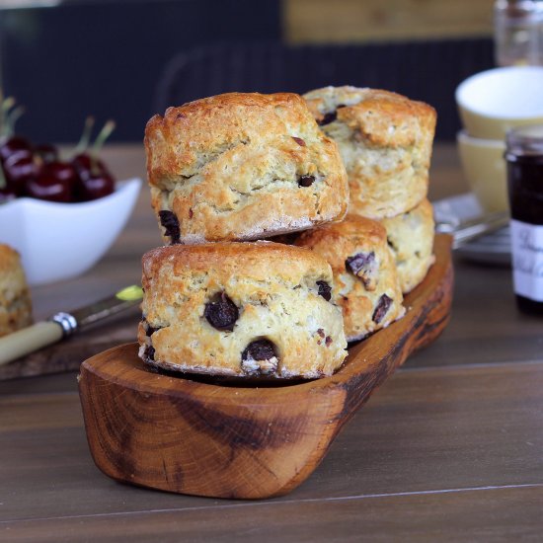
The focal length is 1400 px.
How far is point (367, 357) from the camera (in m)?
0.496
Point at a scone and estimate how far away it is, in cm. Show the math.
Position in the image: (241, 311)
Edges: (144, 301), (342, 323)
Size in the image = √((342 − 144)² + (323 − 301)²) = 199 px
Physical size ≈ 6.8 cm
Depth = focal length × physical size ÷ size in the image = 1400 × 6.8 ÷ 199 = 47.8 cm
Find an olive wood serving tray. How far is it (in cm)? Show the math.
Position in the image: (242, 416)
Edges: (94, 460), (443, 327)
Size in the image = √((443 − 94)² + (460 − 327)²) = 373 px
Physical size ≈ 12.5 cm
Depth = focal length × physical size ÷ size in the image = 1400 × 12.5 ÷ 373 = 46.9 cm
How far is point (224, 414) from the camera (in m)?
0.460
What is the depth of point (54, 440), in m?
0.518
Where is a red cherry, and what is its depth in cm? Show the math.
Position in the image: (49, 187)
Edges: (26, 184), (72, 191)
Size in the image = √((72 − 26)² + (191 − 184)²) = 47 px
Physical size ≈ 2.4 cm
Depth = focal length × physical size ÷ size in the image = 1400 × 2.4 ÷ 47 = 71.5 cm
